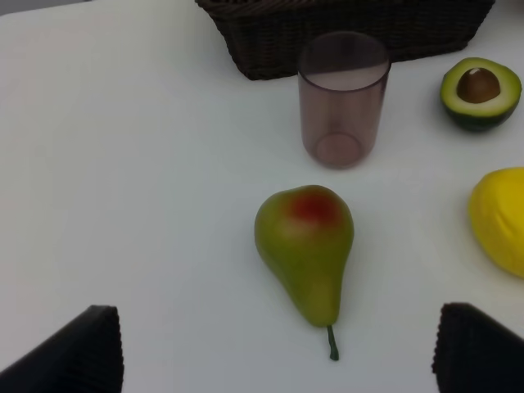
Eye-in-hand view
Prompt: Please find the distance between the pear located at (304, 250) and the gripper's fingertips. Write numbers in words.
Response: Twenty-one centimetres.

